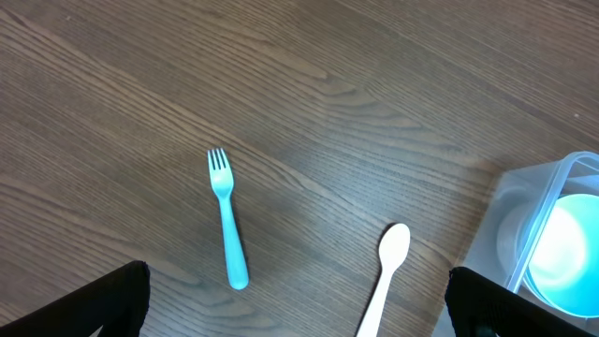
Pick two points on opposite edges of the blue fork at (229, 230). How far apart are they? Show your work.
Physical size ≈ 15.9 cm
Opposite edges: (217, 148), (238, 289)
Size in pixels = √((238 − 217)² + (289 − 148)²) = 143 px
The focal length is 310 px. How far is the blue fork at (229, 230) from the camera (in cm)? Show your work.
Depth = focal length × physical size / size in pixels = 310 × 15.9 / 143 = 34.5 cm
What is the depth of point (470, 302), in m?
0.083
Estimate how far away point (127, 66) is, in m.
0.357
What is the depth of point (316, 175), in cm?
35.7
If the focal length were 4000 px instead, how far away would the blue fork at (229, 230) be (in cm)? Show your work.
Depth = focal length × physical size / size in pixels = 4000 × 15.9 / 143 = 444.8 cm
